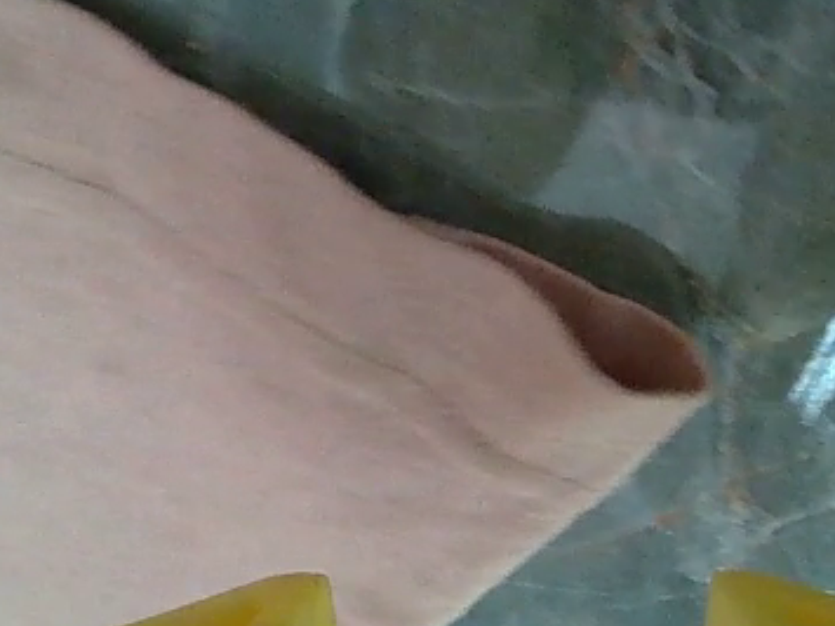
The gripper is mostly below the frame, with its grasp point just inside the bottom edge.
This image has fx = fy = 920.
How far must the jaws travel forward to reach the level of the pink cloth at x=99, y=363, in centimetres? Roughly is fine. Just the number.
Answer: 3
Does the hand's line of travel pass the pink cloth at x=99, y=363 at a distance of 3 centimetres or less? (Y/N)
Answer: N.
